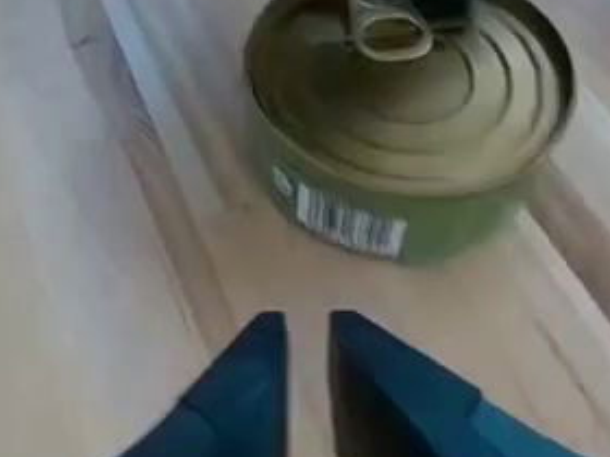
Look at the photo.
**Teleop here, how wide is the green-labelled tin at column 412, row 122 so I can set the jaws? Use inches.**
3.0 inches

**How distant is the low green tin at column 406, row 220 from the green-labelled tin at column 412, row 122? Use inches.**
0.9 inches

